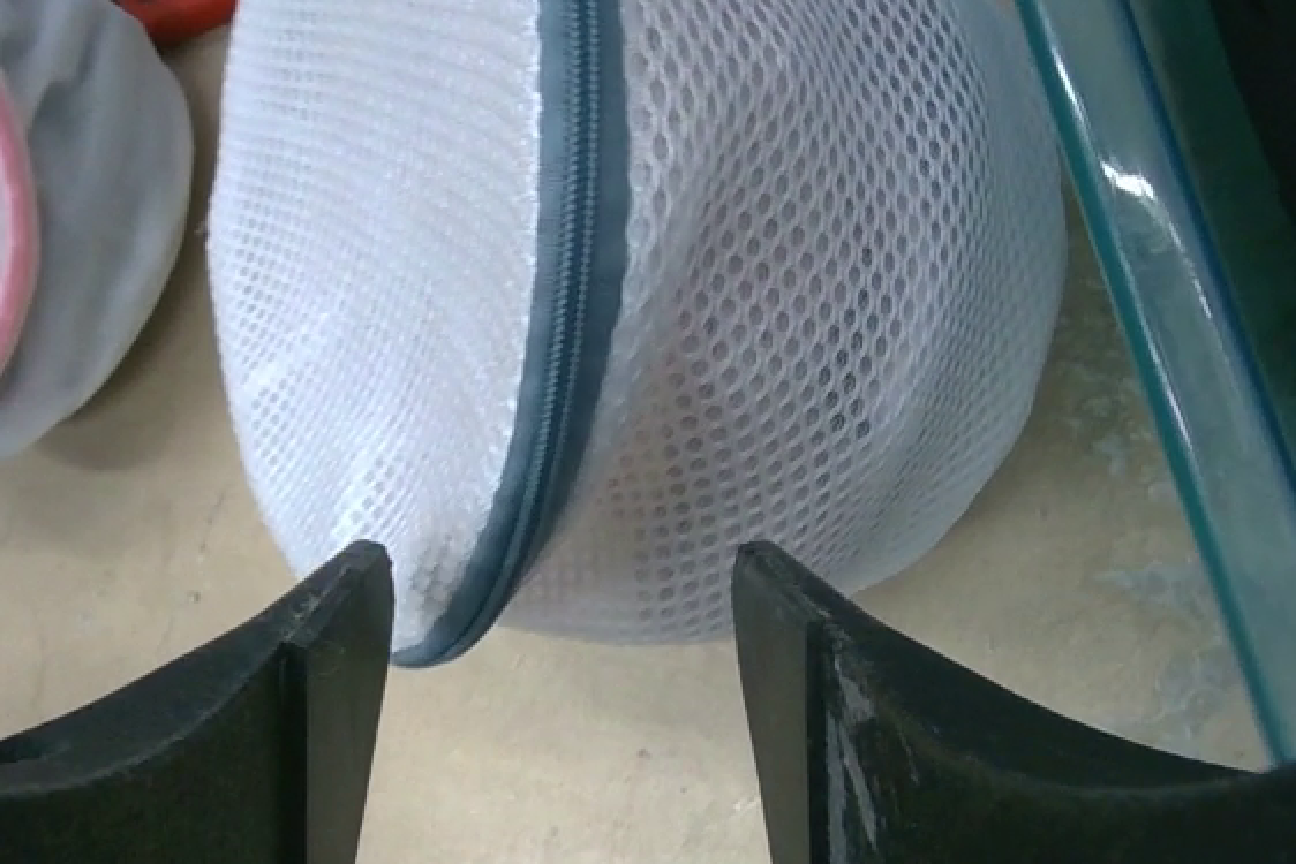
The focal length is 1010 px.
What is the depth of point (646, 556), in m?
0.157
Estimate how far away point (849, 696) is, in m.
0.089
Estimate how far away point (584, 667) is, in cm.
27.4
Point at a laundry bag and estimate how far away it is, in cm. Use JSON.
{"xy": [637, 210], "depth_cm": 12.0}
